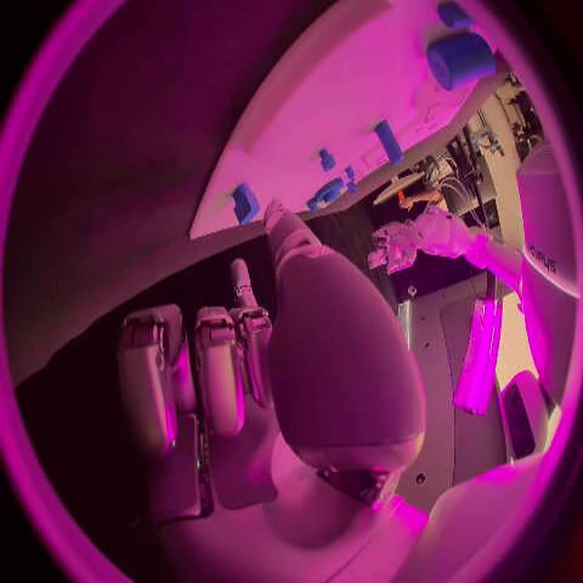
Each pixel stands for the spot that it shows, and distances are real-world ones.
[request] How far are the spot at pixel <288, 113> and the spot at pixel <318, 180> from each other? Roughly is fine. Spell it out.
[reply] one hundred sixty-eight millimetres
[request] How far are the spot at pixel <420, 305> and the spot at pixel <169, 249> from each other? Roughly is fine. Spell it out.
[reply] three thousand one hundred seventy-eight millimetres
[request] How far are the spot at pixel <378, 157> and the spot at pixel <248, 192> from each other? Roughly is fine. Spell it out.
[reply] two hundred fifty-one millimetres
[request] Determine whether the spot at pixel <420, 305> or the spot at pixel <248, 192> is closer to the camera.
[reply] the spot at pixel <248, 192>
